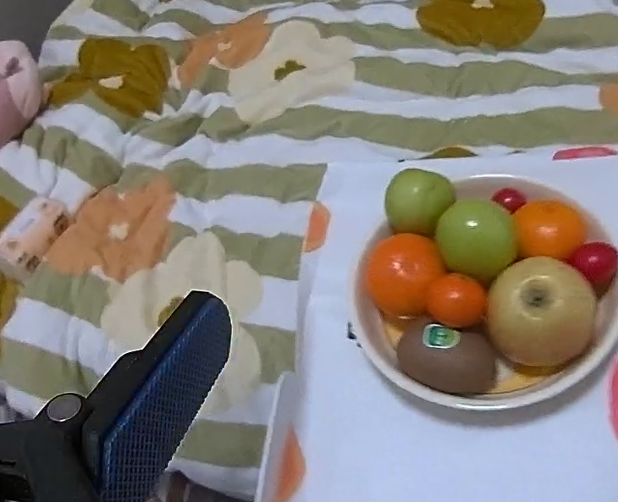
Query: Estimate depth: the spot at (496, 26). Use mm. Roughly is fine.
Result: Depth: 846 millimeters.
Query: please estimate depth for the spot at (608, 174)
Use mm. Roughly is fine.
Result: Depth: 397 millimeters.
Query: Give me the depth of the spot at (16, 251). Use mm. Roughly is fine.
Result: About 745 millimeters.
Query: What distance separates the spot at (530, 324) from the camera, in mm? Roughly is fine.
Result: Approximately 288 millimeters.
